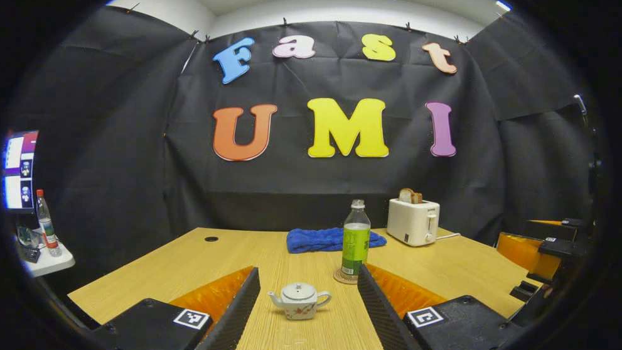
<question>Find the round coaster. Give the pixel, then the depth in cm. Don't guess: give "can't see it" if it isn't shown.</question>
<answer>(339, 278), 39.4 cm</answer>
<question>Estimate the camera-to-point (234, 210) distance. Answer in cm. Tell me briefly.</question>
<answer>The camera sees point (234, 210) at a depth of 78.3 cm.</answer>
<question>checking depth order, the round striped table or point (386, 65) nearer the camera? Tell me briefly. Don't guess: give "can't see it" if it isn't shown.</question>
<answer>can't see it</answer>
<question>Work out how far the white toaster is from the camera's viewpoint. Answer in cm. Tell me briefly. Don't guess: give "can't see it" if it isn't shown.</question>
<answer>The white toaster lies at roughly 54.6 cm from the camera.</answer>
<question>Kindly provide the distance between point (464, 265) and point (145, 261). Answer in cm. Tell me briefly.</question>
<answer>The Euclidean distance from point (464, 265) to point (145, 261) measures 88.1 cm.</answer>
